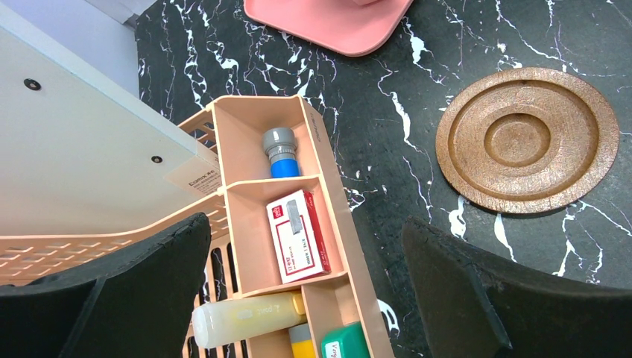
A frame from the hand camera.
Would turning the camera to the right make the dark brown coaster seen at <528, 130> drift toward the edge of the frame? No.
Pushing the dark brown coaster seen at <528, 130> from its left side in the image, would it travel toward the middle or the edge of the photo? The edge.
